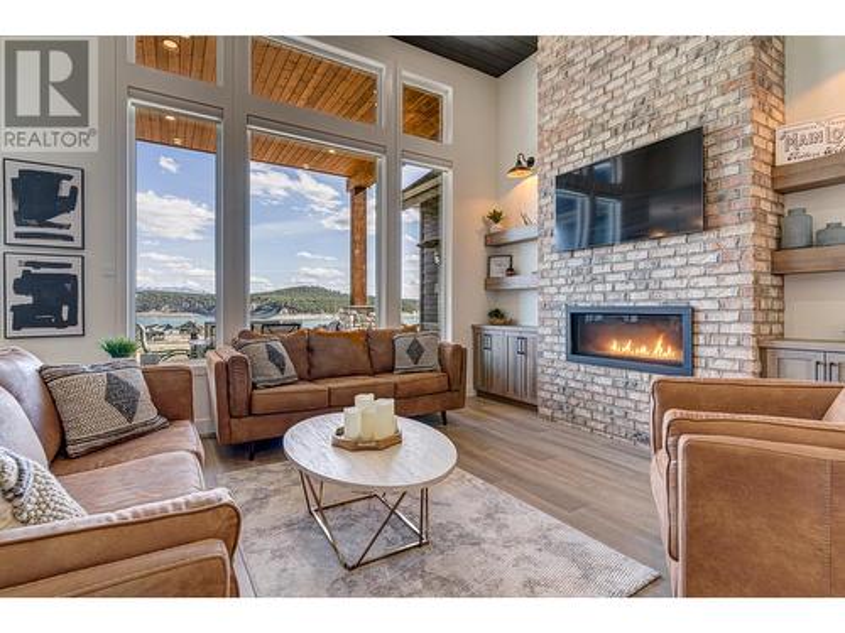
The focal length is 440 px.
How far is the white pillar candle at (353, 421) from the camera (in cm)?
196.7
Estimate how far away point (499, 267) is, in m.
5.105
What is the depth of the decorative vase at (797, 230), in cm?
278.6
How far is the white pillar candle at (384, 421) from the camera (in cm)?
198.9
